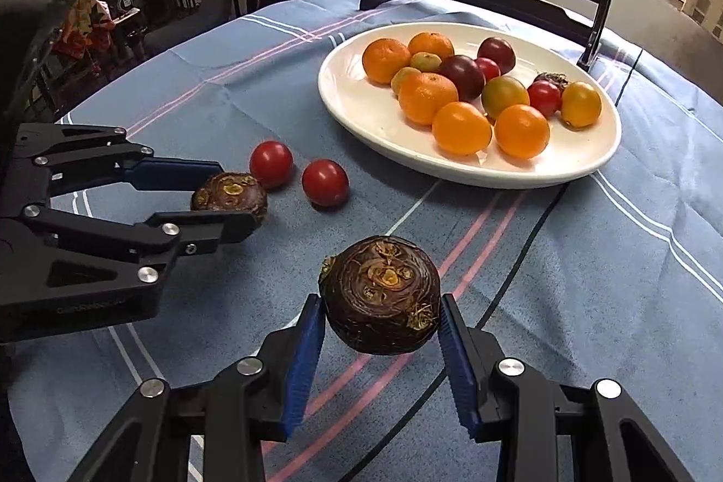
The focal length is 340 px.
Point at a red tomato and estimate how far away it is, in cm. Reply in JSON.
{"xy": [323, 179], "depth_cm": 19.1}
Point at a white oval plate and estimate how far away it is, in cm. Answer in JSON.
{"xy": [366, 108], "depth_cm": 26.0}
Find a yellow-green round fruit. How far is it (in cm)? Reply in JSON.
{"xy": [423, 61], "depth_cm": 26.0}
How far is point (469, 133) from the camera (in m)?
0.204
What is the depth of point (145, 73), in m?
0.339
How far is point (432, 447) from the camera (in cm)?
12.0
